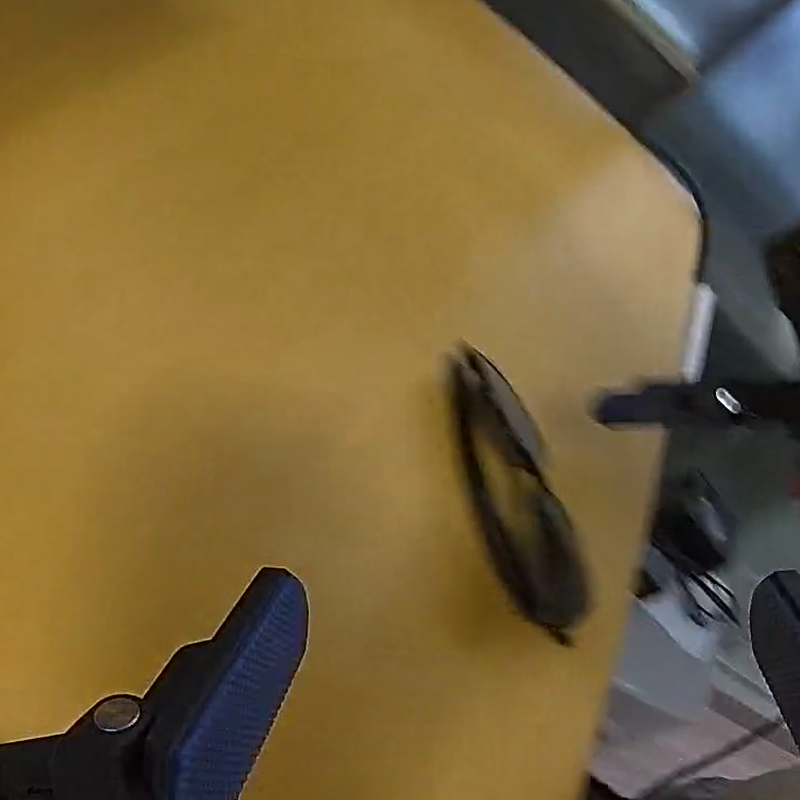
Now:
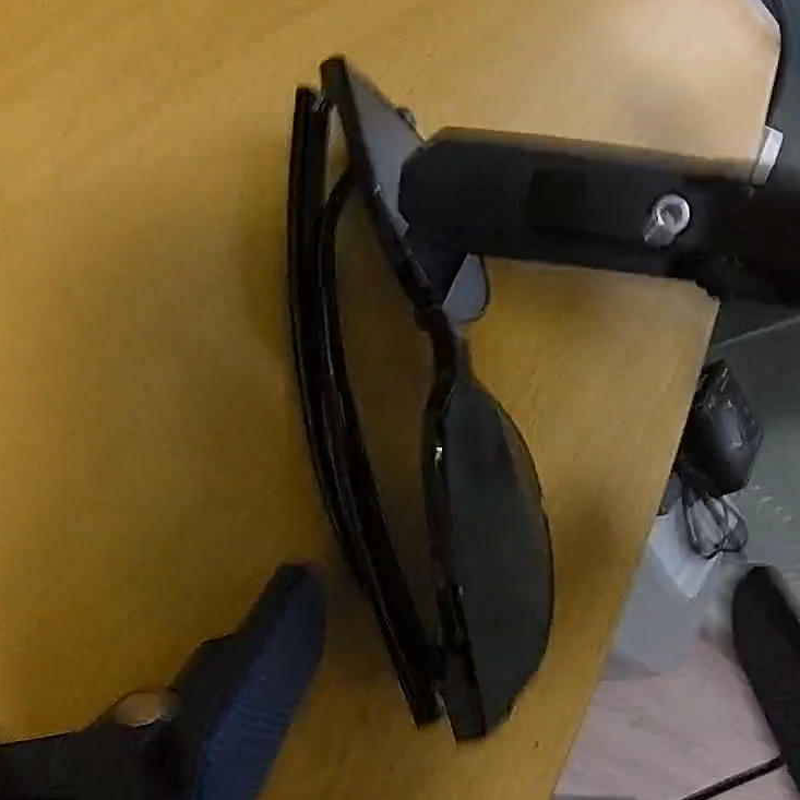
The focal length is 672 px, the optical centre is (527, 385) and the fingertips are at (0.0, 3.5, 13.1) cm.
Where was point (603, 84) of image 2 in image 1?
[575, 274]
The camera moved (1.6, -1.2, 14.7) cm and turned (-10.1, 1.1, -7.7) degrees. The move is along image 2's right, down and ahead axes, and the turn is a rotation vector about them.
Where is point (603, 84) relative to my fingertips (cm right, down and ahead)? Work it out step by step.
Same point in image 1: (575, 274)
Lens distortion: too large to triangulate
Depth by eye ≈ 29.2 cm
Right of the camera ≈ 3.6 cm
Down from the camera ≈ -14.2 cm
Offset = (right, down, depth) - fingertips = (3.6, -14.2, 29.2) - (0.0, 3.5, 13.1) = (3.6, -17.7, 16.1) cm
Between the fingers? no
